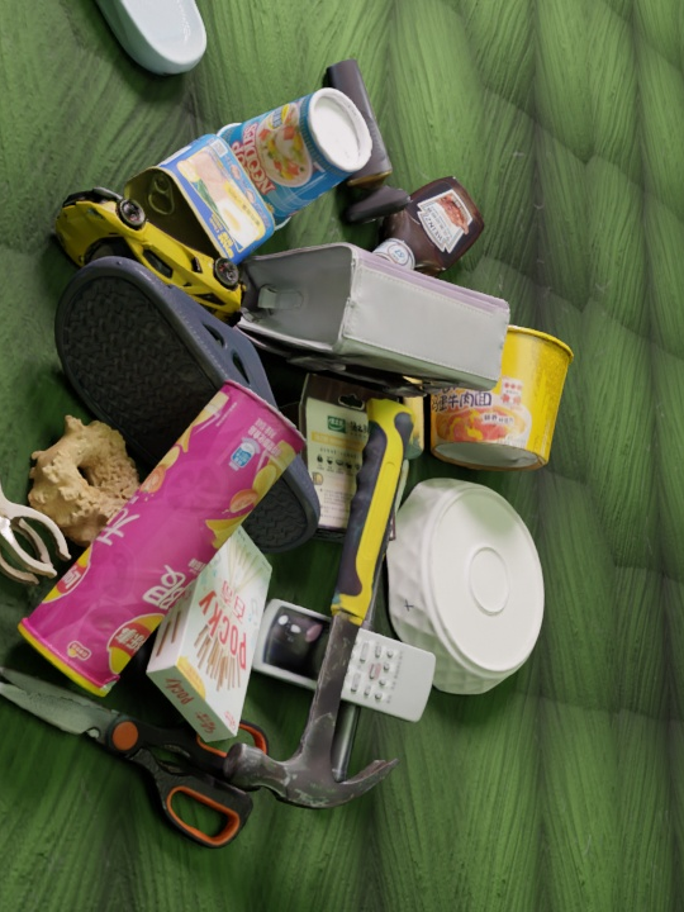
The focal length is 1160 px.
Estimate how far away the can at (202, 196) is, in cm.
91.8
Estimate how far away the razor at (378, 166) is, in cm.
109.7
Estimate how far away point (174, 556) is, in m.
0.72
